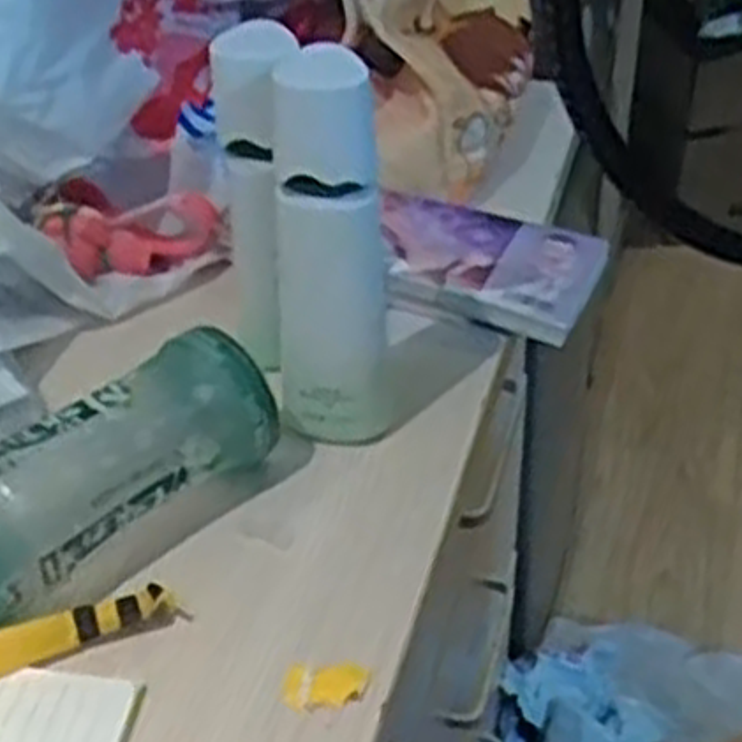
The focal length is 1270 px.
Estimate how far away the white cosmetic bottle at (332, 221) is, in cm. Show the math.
Edges: (324, 44), (337, 444)
Real size ≈ 16.9 cm
Size in the image = √((337 − 324)² + (444 − 44)²) = 400 px
Depth = focal length × real size ÷ size in the image = 1270 × 16.9 ÷ 400 = 53.7 cm
